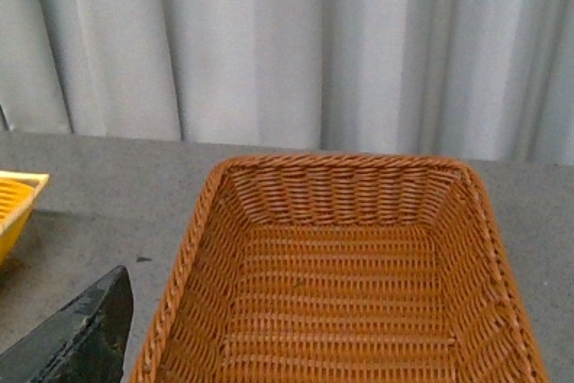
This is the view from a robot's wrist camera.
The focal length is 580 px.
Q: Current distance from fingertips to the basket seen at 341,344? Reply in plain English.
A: Straight-line range from the fingertips to the basket seen at 341,344: 0.347m.
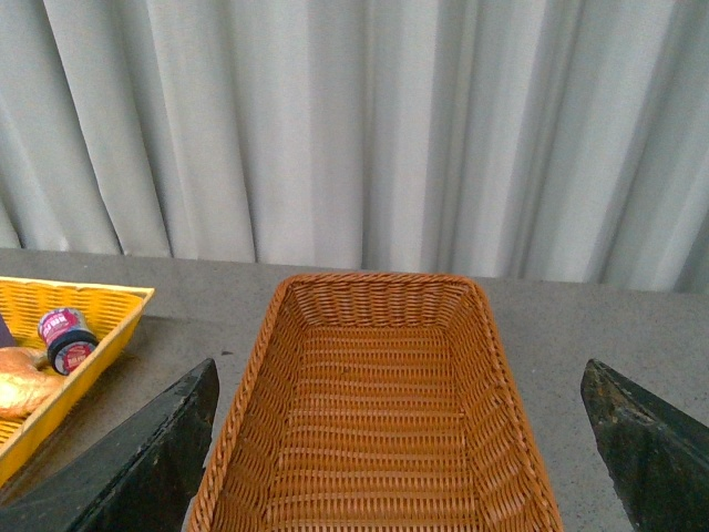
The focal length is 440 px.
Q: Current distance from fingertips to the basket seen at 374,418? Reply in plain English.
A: Straight-line range from the fingertips to the basket seen at 374,418: 0.348m.
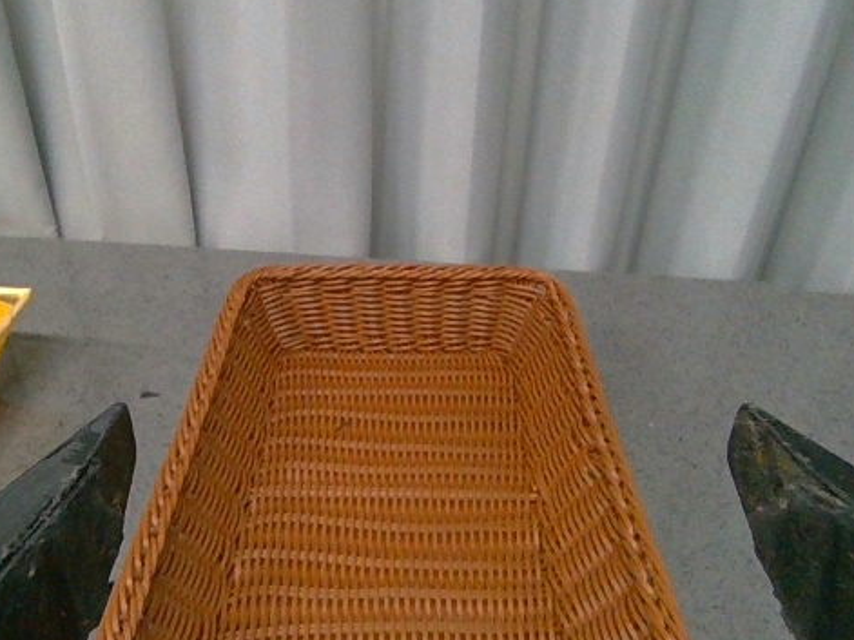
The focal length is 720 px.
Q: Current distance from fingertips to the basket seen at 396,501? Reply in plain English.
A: Straight-line range from the fingertips to the basket seen at 396,501: 0.348m.
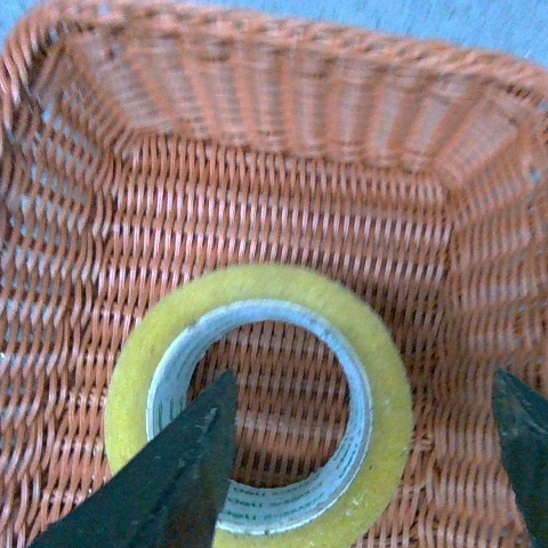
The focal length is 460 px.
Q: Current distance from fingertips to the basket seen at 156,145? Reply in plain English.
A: Straight-line range from the fingertips to the basket seen at 156,145: 0.187m.
